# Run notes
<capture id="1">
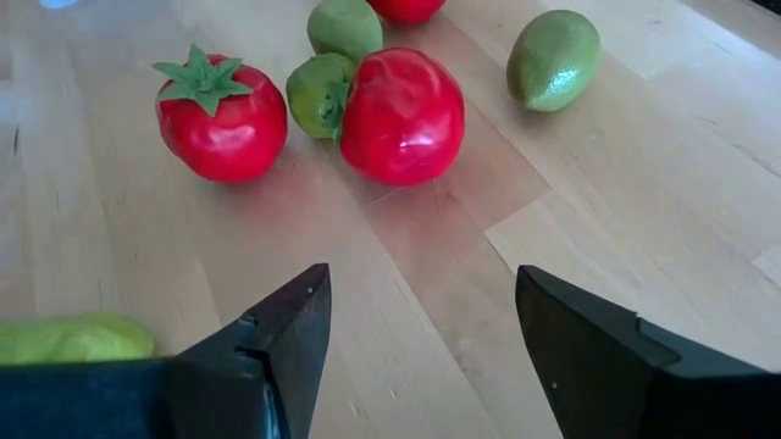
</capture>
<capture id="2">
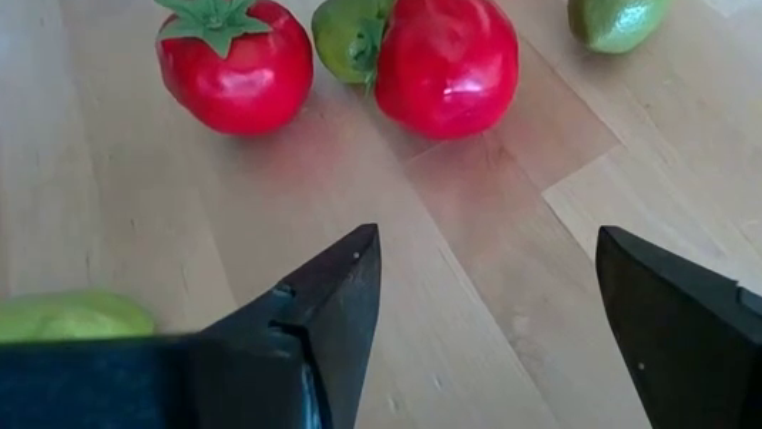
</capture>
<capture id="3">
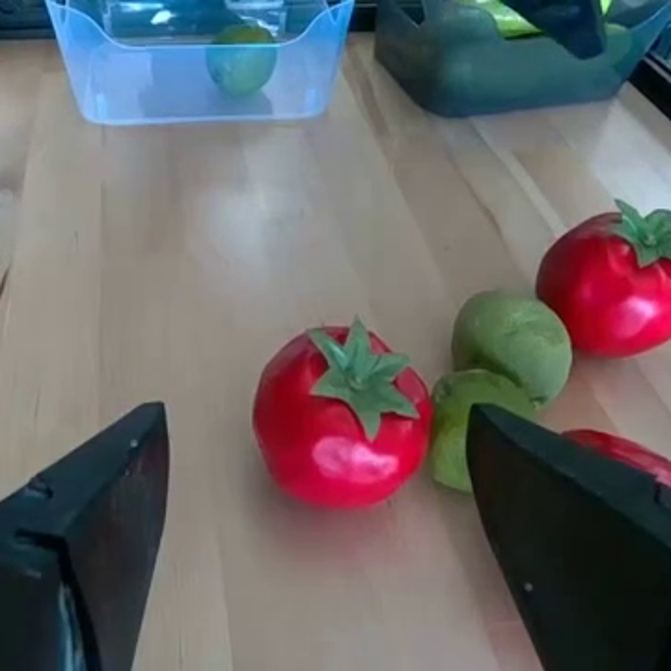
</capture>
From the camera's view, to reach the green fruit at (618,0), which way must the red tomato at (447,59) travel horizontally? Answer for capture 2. Right
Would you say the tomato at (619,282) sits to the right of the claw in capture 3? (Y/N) Y
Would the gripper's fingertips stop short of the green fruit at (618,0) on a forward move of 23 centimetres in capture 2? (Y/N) N
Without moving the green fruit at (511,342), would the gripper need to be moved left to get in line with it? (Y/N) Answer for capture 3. N
